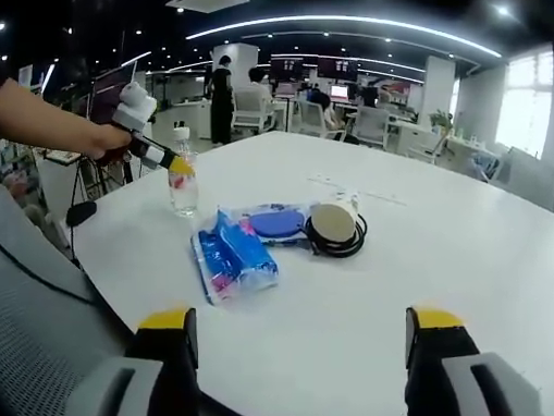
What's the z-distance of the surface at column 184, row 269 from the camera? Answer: From the viewpoint of this photo, the surface at column 184, row 269 is 0.32 meters away.
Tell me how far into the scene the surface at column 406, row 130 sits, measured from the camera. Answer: Looking through the camera, the surface at column 406, row 130 is about 2.57 meters away.
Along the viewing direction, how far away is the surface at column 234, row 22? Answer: The depth at the surface at column 234, row 22 is 3.82 meters.
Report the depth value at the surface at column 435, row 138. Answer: The z-distance from the camera to the surface at column 435, row 138 is 2.41 meters.
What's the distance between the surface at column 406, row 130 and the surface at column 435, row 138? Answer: The estimated distance from the surface at column 435, row 138 to the surface at column 406, row 130 is 0.43 meters.
